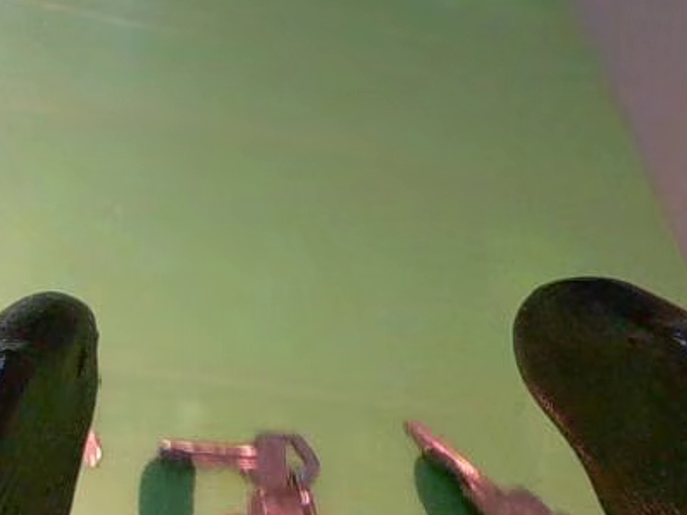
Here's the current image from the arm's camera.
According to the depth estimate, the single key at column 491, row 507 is 20.7 centimetres from the camera.
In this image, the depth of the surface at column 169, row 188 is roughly 25.6 centimetres.
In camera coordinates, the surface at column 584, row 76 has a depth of 39.4 centimetres.
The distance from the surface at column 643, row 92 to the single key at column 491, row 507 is 23.3 centimetres.
